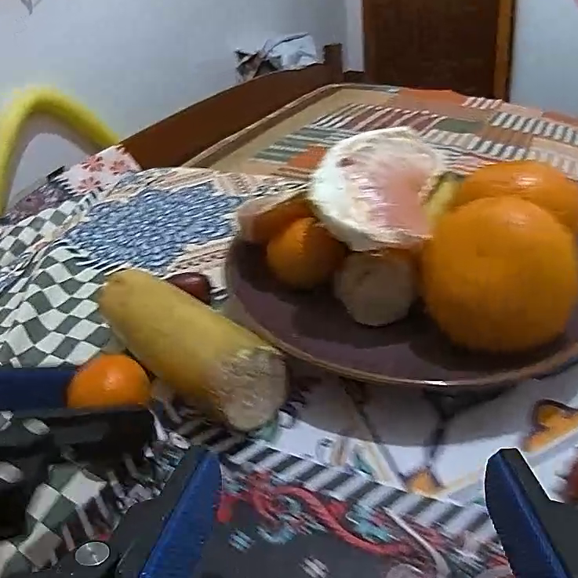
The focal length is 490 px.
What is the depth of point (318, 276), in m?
0.22
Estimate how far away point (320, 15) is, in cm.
215.5
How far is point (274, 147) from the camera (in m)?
0.93
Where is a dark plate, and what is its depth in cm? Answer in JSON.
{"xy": [309, 326], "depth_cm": 21.0}
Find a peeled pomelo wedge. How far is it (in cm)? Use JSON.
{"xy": [370, 188], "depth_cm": 19.9}
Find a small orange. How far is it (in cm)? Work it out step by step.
Position in the image: (305, 256)
Opposite edges: (280, 231), (328, 279)
Apparent span = √((328 - 280)² + (279 - 231)²) = 68 px
Real span ≈ 3.2 cm
Depth = focal length × real span / apparent span = 490 × 3.2 / 68 = 23.1 cm
